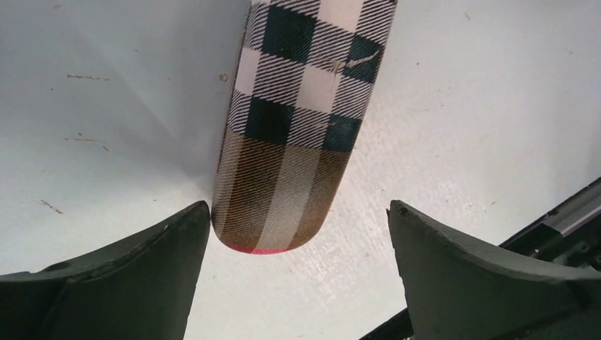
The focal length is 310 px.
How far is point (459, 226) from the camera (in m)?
0.252
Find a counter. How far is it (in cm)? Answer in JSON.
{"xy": [461, 106], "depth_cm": 20.2}
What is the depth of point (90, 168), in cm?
14.6
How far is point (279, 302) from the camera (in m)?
0.223
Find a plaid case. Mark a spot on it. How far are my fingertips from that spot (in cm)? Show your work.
Where the fingertips would meet: at (298, 207), depth ≈ 14.9 cm
Plaid case: at (298, 142), depth ≈ 13.0 cm
Ahead = object depth − fingertip depth = 13.0 − 14.9 = -1.9 cm
Right of the fingertips ≈ 0.0 cm
Down from the fingertips ≈ -3.0 cm
Total distance = √(ahead² + right² + down²) = √((-1.9)² + 0.0² + (-3.0)²) = 3.6 cm
